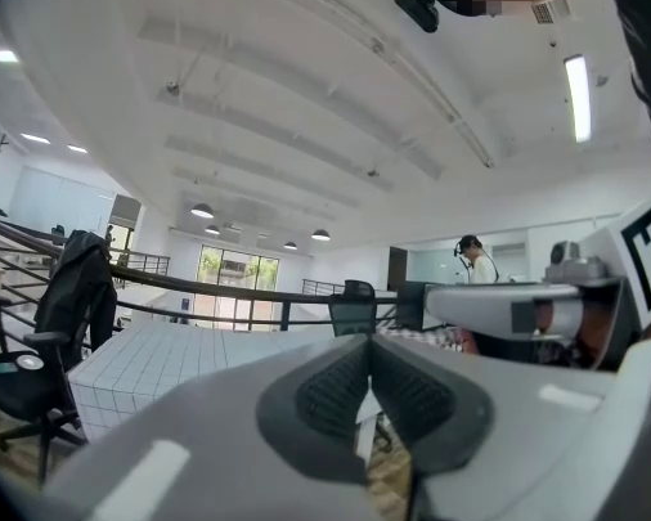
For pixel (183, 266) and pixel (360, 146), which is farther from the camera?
pixel (183, 266)
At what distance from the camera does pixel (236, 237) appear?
6.35 meters
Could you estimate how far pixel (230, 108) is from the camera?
2.65 meters
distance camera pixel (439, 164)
3.12 meters
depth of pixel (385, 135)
2.66 meters
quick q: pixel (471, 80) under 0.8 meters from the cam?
no
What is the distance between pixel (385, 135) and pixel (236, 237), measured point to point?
5.53 meters
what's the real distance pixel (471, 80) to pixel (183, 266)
7.99 meters
